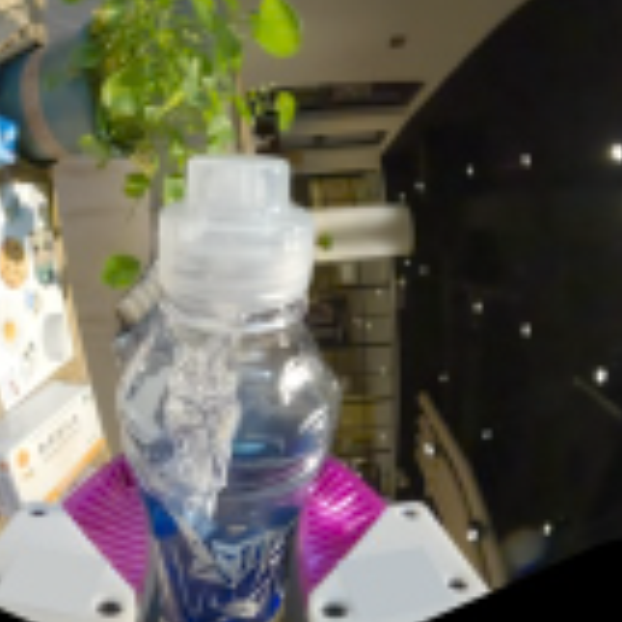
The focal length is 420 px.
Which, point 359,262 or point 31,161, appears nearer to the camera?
point 31,161

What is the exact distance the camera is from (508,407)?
3.197 metres

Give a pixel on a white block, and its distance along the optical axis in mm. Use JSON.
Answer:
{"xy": [31, 460], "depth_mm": 280}

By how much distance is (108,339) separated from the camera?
98.6cm

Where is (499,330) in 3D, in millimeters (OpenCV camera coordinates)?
(1613, 182, 3322)

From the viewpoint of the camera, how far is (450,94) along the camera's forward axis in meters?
3.225

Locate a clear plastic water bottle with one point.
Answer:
(224, 421)

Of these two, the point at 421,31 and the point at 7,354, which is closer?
the point at 7,354

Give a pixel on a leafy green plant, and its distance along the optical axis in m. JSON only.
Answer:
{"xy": [180, 45], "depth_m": 0.292}

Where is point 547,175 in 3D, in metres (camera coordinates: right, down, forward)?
(1.537, -0.791, 2.239)

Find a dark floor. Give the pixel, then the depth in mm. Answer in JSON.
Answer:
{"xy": [581, 229], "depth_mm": 2018}

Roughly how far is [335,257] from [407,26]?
11.317 ft

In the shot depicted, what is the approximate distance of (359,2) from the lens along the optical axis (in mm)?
1743

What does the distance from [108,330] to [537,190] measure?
2606mm

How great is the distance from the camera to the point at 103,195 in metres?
0.963

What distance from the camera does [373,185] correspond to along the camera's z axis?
633.0 centimetres

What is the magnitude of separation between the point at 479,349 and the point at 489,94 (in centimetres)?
224.0

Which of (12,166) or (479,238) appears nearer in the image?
(12,166)

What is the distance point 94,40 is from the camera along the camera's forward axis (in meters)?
0.268

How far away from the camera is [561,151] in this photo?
6.568 ft

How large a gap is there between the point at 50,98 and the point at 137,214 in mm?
941
